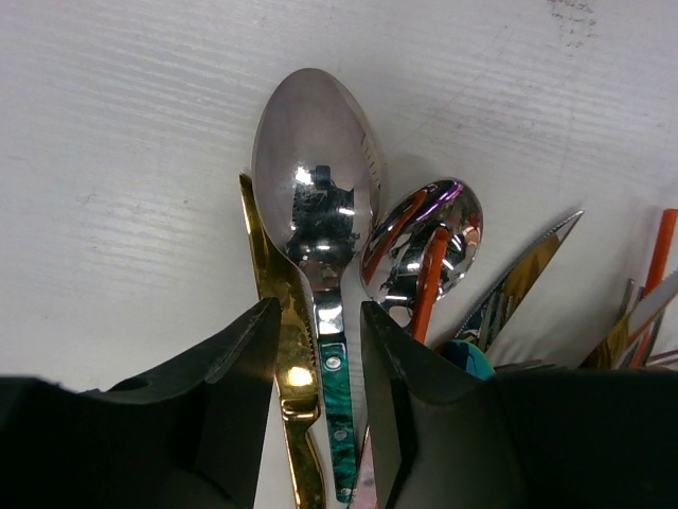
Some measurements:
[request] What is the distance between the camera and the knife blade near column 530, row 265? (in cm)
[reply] 16.3cm
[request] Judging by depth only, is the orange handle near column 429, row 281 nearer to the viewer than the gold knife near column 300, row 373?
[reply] yep
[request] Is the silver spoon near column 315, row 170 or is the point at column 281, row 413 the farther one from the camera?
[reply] the point at column 281, row 413
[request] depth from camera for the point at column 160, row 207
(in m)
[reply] 0.148m
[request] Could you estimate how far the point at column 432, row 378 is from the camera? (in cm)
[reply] 7.8cm
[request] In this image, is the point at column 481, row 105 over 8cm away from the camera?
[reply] yep
